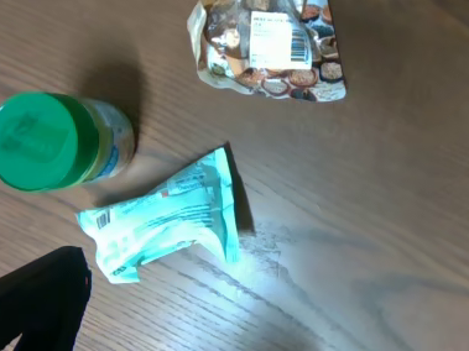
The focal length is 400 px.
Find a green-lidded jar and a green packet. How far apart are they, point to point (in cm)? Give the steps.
Green-lidded jar: pixel (60, 142), depth ~ 25.5 cm
Green packet: pixel (181, 215), depth ~ 28.6 cm
Offset across the image ~ 8.8 cm
Depth offset = 28.6 - 25.5 = 3.1 cm
Straight-line distance = sqrt(offset across the image**2 + depth offset**2) = sqrt(8.8**2 + 3.1**2) = 9.3 cm
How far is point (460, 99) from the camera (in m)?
0.311
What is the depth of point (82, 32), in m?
0.345
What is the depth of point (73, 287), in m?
0.088
